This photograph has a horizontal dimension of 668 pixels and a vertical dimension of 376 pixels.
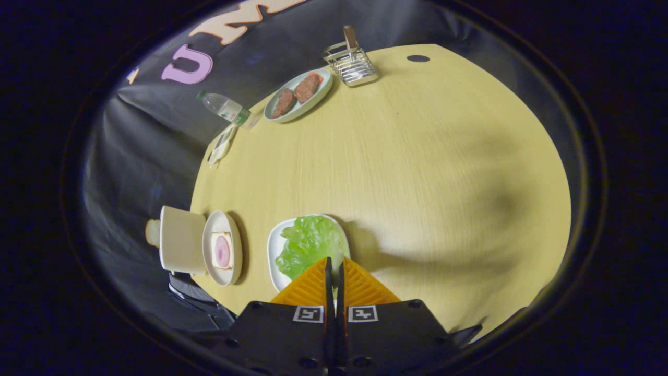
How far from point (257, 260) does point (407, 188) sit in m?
0.289

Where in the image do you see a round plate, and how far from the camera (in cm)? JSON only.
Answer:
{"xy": [224, 224], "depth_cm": 34.2}

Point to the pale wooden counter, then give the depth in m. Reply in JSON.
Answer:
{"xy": [417, 172], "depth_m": 0.194}

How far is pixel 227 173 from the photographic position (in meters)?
0.438

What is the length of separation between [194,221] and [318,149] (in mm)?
463

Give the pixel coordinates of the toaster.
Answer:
[180, 246]

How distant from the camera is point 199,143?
0.747m

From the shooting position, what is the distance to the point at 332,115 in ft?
0.990

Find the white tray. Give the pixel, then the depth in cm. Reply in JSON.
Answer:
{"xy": [275, 249], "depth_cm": 24.3}

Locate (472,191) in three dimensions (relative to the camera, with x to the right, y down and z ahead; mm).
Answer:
(155, -5, 154)

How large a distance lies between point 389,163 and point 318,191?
4.39 inches

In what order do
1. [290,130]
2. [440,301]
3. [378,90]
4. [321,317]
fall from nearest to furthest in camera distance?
[321,317]
[440,301]
[378,90]
[290,130]

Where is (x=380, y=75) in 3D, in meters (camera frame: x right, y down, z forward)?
(0.097, -0.317, 0.294)

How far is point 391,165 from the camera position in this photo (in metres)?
0.213

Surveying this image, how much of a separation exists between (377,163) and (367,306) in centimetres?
19.6

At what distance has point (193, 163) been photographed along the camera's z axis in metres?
0.743

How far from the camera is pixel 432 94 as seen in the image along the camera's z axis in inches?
8.61

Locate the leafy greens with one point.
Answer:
[309, 244]

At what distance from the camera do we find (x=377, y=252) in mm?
186

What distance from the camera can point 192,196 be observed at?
622 mm

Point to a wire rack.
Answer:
(352, 65)

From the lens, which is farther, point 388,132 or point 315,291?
point 388,132

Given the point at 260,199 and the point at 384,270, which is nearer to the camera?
the point at 384,270
